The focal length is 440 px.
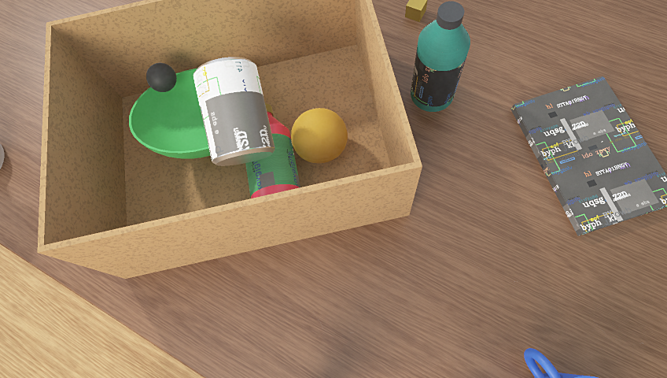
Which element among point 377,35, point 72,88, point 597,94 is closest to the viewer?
point 377,35

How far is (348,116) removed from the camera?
2.168ft

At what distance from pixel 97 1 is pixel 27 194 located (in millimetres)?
367

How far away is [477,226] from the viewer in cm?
59.0

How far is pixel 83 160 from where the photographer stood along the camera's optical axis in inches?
21.91

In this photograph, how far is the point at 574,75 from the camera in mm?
657

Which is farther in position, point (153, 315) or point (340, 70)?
point (340, 70)

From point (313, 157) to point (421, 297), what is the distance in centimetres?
23.0

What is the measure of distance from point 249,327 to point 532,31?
2.004 feet

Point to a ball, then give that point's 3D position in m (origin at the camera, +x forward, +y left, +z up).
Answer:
(161, 77), at (0.596, 0.233, 0.151)

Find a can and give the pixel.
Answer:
(234, 111)

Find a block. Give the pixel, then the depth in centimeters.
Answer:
[415, 9], 69.3 centimeters

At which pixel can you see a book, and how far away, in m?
[592, 155], 0.596 m

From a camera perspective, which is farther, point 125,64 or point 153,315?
point 125,64

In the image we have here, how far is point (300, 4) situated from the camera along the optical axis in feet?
1.98

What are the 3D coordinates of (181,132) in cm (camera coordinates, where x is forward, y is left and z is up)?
(62.4, 21.6, 8.0)

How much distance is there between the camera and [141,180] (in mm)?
652

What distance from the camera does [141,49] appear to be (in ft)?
2.03

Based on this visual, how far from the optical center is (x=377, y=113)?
25.57 inches

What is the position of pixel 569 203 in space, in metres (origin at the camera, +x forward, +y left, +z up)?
(0.576, -0.309, -0.019)

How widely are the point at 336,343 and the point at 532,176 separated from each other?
0.35 metres
